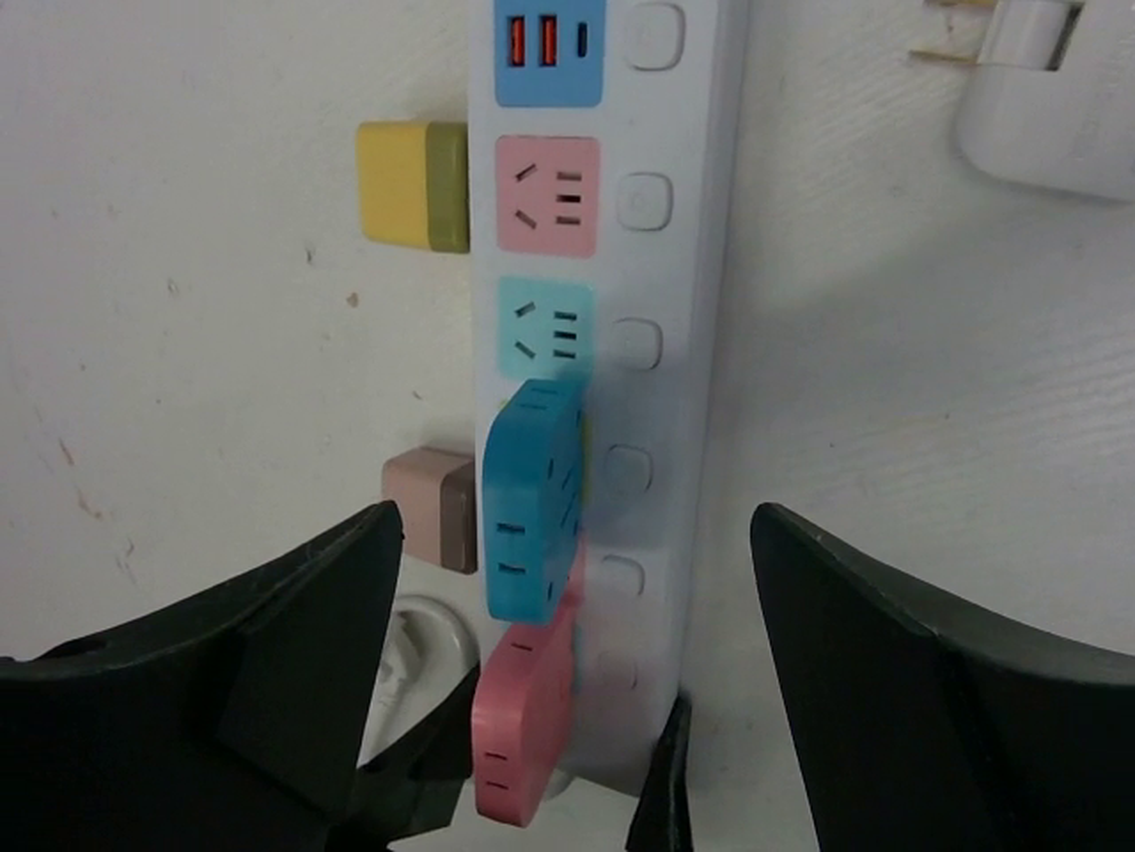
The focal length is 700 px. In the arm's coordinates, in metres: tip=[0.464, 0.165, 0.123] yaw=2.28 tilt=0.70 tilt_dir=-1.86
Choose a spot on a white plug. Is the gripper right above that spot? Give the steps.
White plug: pixel (1047, 91)
Spot straight below the gripper: (685, 424)
Gap right in the picture ≈ 0.084 m
Gap up in the picture ≈ 0.092 m
Picture right, in the arm's axes = (cos(yaw), sin(yaw)) = (cos(2.28), sin(2.28)) = (-0.651, 0.759)
Picture up, in the arm's axes = (-sin(yaw), cos(yaw)) = (-0.759, -0.651)
Move = gap right × picture right + gap up × picture up = 0.084 × (-0.651, 0.759) + 0.092 × (-0.759, -0.651) = (-0.125, 0.004) m
New position = tip + move = (0.464, 0.165) + (-0.125, 0.004) = (0.339, 0.169) m
Distance to move = √((-0.125)² + 0.004²) = 0.125 m
Lined up (within 0.02 m)? 0.125 ≥ 0.02, so no
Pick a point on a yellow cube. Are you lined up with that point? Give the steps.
Yellow cube: pixel (410, 187)
Spot straight below the gripper: (685, 424)
Gap right in the picture ≈ -0.094 m
Gap up in the picture ≈ 0.072 m
Picture right, in the arm's axes = (cos(yaw), sin(yaw)) = (cos(2.28), sin(2.28)) = (-0.651, 0.759)
Picture up, in the arm's axes = (-sin(yaw), cos(yaw)) = (-0.759, -0.651)
Move = gap right × picture right + gap up × picture up = -0.094 × (-0.651, 0.759) + 0.072 × (-0.759, -0.651) = (0.007, -0.118) m
New position = tip + move = (0.464, 0.165) + (0.007, -0.118) = (0.471, 0.047) m
Distance to move = √(0.007² + (-0.118)²) = 0.118 m
Lined up (within 0.02 m)? 0.118 ≥ 0.02, so no
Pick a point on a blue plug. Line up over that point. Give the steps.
Blue plug: pixel (534, 489)
Spot straight below the gripper: (685, 424)
Gap right in the picture ≈ -0.026 m
Gap up in the picture ≈ -0.007 m
Picture right, in the arm's axes = (cos(yaw), sin(yaw)) = (cos(2.28), sin(2.28)) = (-0.651, 0.759)
Picture up, in the arm's axes = (-sin(yaw), cos(yaw)) = (-0.759, -0.651)
Move = gap right × picture right + gap up × picture up = -0.026 × (-0.651, 0.759) + (-0.007) × (-0.759, -0.651) = (0.022, -0.015) m
New position = tip + move = (0.464, 0.165) + (0.022, -0.015) = (0.486, 0.150) m
Distance to move = √(0.022² + (-0.015)²) = 0.027 m
Lined up already (within 0.02 m)? 0.027 ≥ 0.02, so no
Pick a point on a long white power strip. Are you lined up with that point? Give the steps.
Long white power strip: pixel (696, 267)
Spot straight below the gripper: (685, 424)
Gap right in the picture ≈ 0.002 m
Gap up in the picture ≈ 0.048 m
Picture right, in the arm's axes = (cos(yaw), sin(yaw)) = (cos(2.28), sin(2.28)) = (-0.651, 0.759)
Picture up, in the arm's axes = (-sin(yaw), cos(yaw)) = (-0.759, -0.651)
Move = gap right × picture right + gap up × picture up = 0.002 × (-0.651, 0.759) + 0.048 × (-0.759, -0.651) = (-0.038, -0.030) m
New position = tip + move = (0.464, 0.165) + (-0.038, -0.030) = (0.426, 0.135) m
Distance to move = √((-0.038)² + (-0.030)²) = 0.048 m
Lined up (within 0.02 m)? 0.048 ≥ 0.02, so no
